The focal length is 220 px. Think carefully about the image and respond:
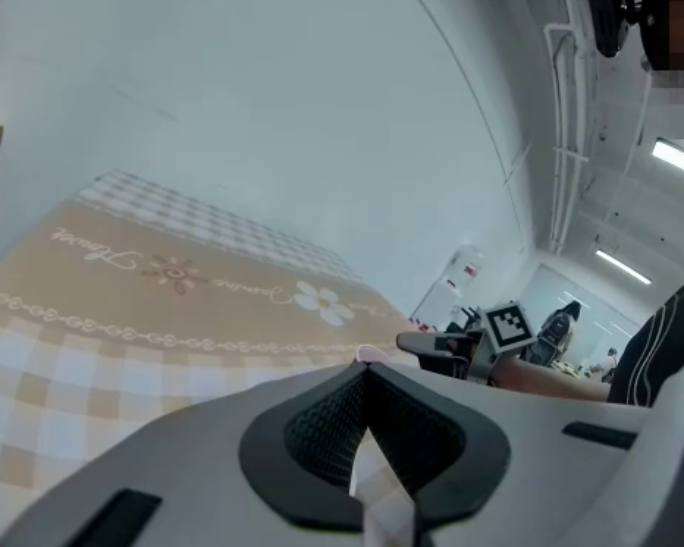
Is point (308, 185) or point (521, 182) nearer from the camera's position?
point (308, 185)

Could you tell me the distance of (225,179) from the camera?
796mm

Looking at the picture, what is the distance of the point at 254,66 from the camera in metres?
0.603

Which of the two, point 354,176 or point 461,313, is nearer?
point 354,176

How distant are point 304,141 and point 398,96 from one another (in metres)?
0.563

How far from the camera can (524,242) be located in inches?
117.80

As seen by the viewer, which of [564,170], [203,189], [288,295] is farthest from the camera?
[564,170]

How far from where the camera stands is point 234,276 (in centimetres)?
47.2

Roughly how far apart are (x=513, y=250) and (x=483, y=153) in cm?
213.1

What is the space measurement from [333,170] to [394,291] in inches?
43.77

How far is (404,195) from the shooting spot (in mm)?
1285

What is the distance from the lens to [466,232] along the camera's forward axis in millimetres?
1888

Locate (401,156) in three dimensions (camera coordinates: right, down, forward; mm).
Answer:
(329, -664, 1116)

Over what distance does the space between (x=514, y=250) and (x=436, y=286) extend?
6.479ft

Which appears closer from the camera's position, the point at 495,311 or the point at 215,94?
the point at 495,311

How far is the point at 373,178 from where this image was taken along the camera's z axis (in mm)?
1118

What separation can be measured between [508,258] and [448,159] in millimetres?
2542

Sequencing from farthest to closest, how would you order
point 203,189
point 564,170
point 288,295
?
point 564,170
point 203,189
point 288,295

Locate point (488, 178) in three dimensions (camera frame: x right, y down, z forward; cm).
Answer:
(129.8, -84.2, 161.6)

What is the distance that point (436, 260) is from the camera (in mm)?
1881

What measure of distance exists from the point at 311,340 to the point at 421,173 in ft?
4.122

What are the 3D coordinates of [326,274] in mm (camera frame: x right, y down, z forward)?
(-55, 6, 795)

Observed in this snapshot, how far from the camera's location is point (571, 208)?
6.721ft
